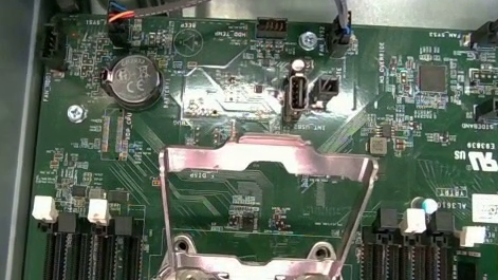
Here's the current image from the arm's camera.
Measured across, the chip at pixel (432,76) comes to 1.1 cm.
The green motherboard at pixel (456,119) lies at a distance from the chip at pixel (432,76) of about 2.0 cm.
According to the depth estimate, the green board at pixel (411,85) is 17.3 cm from the camera.
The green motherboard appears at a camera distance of 17.1 cm.
